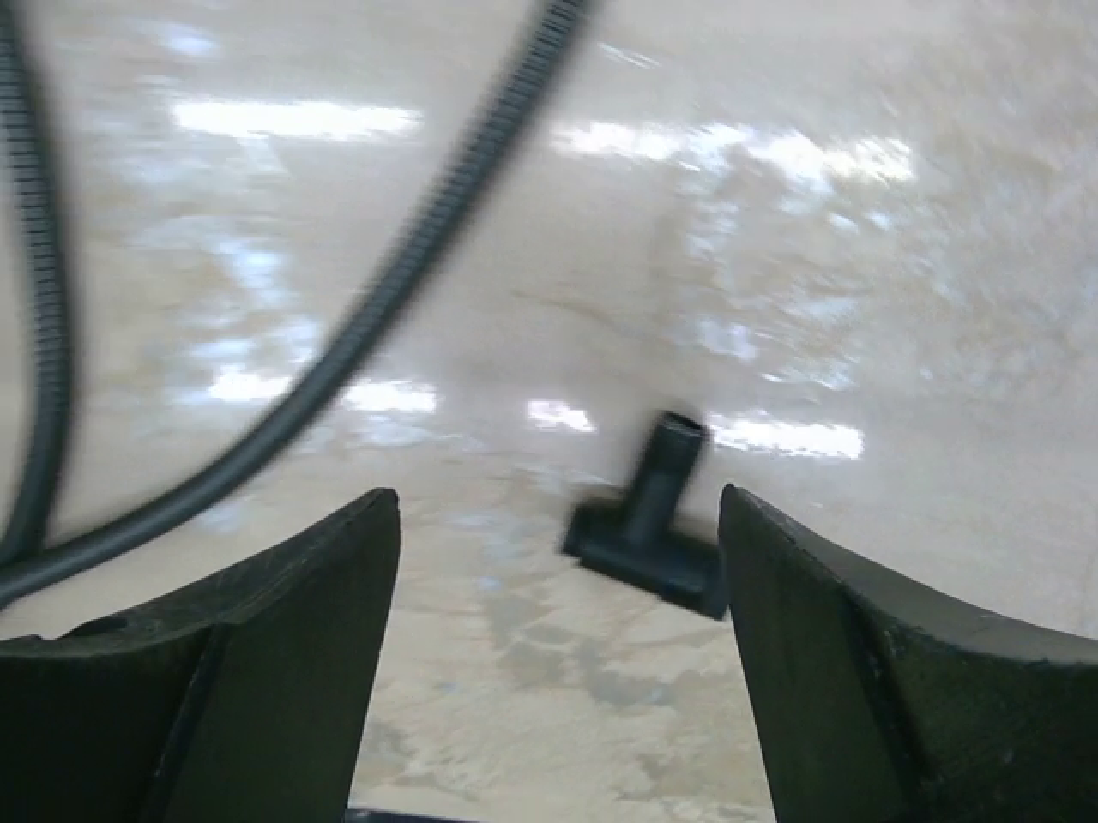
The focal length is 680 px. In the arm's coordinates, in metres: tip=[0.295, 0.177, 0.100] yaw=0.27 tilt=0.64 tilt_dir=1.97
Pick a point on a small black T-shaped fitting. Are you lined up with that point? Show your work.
Small black T-shaped fitting: pixel (623, 539)
Where the gripper would land if it went straight down: (584, 408)
Error right in the image ≈ 0.015 m
Error up in the image ≈ -0.042 m
Image right, in the arm's axes = (cos(yaw), sin(yaw)) = (cos(0.27), sin(0.27)) = (0.964, 0.267)
Image up, in the arm's axes = (-sin(yaw), cos(yaw)) = (-0.267, 0.964)
Move = error right × image right + error up × image up = 0.015 × (0.964, 0.267) + (-0.042) × (-0.267, 0.964) = (0.026, -0.036) m
Target = tip + move = (0.295, 0.177) + (0.026, -0.036) = (0.321, 0.141) m
Distance to move = √(0.026² + (-0.036)²) = 0.044 m
Lined up (within 0.02 m)? 0.044 ≥ 0.02, so no
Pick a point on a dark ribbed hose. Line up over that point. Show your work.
Dark ribbed hose: pixel (31, 162)
Where the gripper would land if it went straight down: (584, 408)
Error right in the image ≈ -0.191 m
Error up in the image ≈ 0.085 m
Image right, in the arm's axes = (cos(yaw), sin(yaw)) = (cos(0.27), sin(0.27)) = (0.964, 0.267)
Image up, in the arm's axes = (-sin(yaw), cos(yaw)) = (-0.267, 0.964)
Move = error right × image right + error up × image up = -0.191 × (0.964, 0.267) + 0.085 × (-0.267, 0.964) = (-0.207, 0.031) m
Target = tip + move = (0.295, 0.177) + (-0.207, 0.031) = (0.088, 0.208) m
Distance to move = √((-0.207)² + 0.031²) = 0.209 m
Lined up before moving (within 0.02 m)? 0.209 ≥ 0.02, so no
